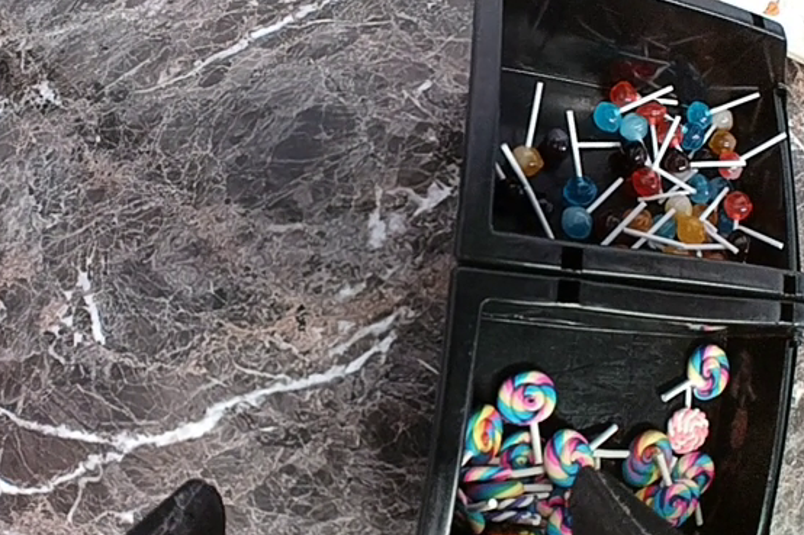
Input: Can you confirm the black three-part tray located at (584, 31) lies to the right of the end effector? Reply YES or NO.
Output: YES
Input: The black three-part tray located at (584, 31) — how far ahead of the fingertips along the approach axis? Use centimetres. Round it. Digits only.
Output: 15
